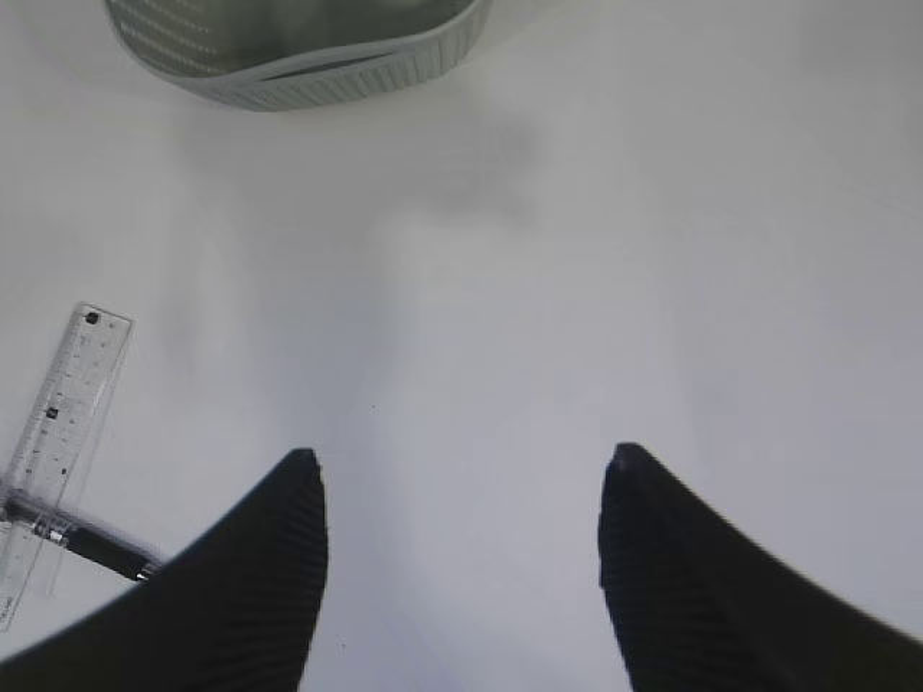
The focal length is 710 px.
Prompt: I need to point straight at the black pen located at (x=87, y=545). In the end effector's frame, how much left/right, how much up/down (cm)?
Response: The in-plane displacement from the gripper axis to the black pen located at (x=87, y=545) amounts to 17.7 cm to the left and 17.1 cm down.

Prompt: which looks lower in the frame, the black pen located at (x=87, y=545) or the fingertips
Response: The black pen located at (x=87, y=545) is lower in the frame.

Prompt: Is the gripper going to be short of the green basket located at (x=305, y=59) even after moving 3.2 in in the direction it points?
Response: yes

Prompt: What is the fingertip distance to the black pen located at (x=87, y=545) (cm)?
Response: The black pen located at (x=87, y=545) is 30.3 cm away.

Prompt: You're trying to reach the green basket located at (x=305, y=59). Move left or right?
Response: I'm going with left.

